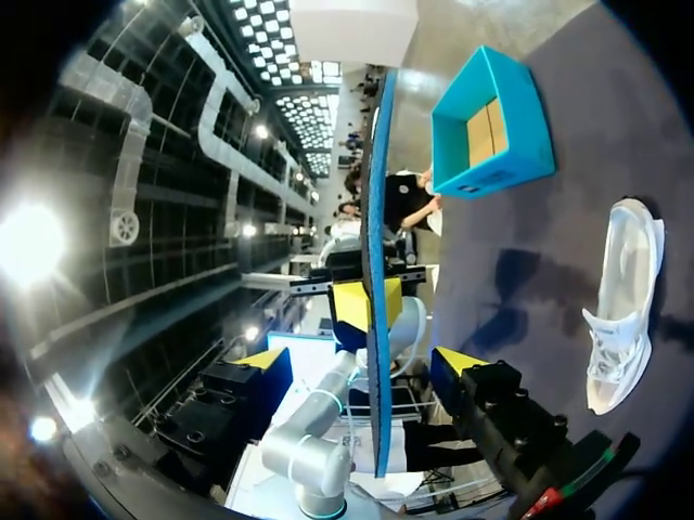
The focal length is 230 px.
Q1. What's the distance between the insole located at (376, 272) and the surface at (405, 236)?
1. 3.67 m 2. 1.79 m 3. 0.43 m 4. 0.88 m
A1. 1. 3.67 m

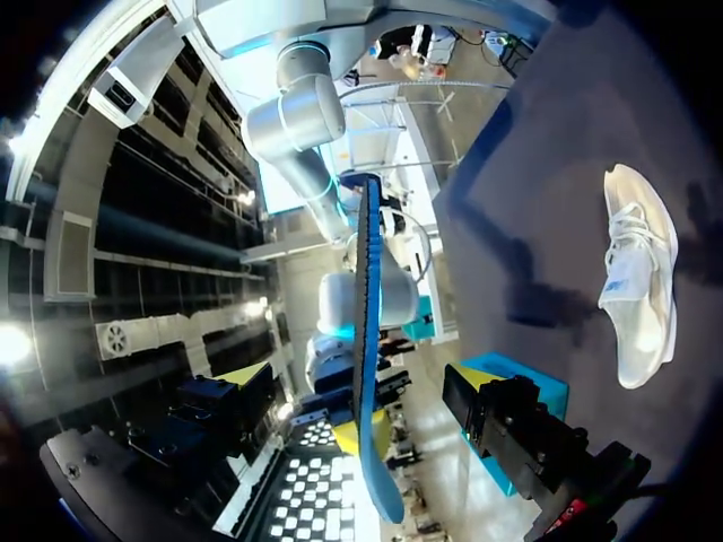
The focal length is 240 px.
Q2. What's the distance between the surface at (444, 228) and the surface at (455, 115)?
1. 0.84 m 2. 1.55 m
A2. 2. 1.55 m

